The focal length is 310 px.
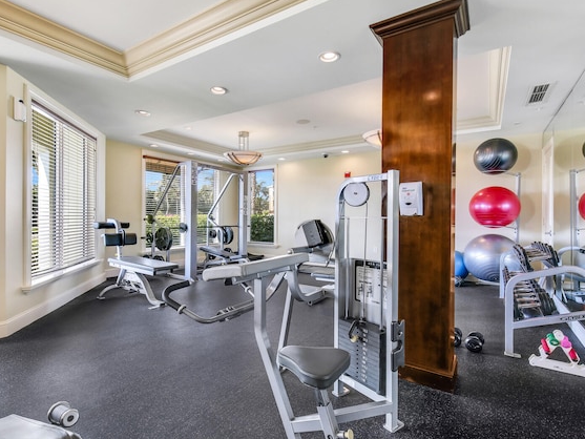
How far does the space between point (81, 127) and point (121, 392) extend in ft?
12.5

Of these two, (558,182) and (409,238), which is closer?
(409,238)

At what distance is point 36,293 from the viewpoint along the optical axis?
3.30 m

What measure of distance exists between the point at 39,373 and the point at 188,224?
1.52m

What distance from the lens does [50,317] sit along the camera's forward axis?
335 centimetres

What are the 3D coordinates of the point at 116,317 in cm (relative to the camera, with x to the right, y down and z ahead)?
(-200, 111, 341)

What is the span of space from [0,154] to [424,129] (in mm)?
3629

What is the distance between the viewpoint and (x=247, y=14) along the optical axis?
88.8 inches

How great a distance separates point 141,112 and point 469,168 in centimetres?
535

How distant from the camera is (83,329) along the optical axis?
9.98ft

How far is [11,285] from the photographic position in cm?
287

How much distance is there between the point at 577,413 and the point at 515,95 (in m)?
3.16

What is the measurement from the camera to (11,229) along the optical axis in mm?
2862

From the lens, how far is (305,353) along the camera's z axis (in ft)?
4.17

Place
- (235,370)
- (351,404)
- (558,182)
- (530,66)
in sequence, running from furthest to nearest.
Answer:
(558,182) > (530,66) > (235,370) > (351,404)

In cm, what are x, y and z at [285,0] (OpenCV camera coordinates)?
(-5, -150, 210)

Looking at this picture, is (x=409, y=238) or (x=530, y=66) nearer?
(x=409, y=238)

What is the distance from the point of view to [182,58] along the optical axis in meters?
2.68

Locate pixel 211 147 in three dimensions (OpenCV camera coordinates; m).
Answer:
(-1.76, -1.56, 6.58)

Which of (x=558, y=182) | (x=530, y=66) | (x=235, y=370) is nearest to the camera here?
(x=235, y=370)

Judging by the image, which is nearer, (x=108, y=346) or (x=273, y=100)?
(x=108, y=346)

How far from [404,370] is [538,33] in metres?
2.65

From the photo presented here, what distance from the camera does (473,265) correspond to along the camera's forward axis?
184 inches
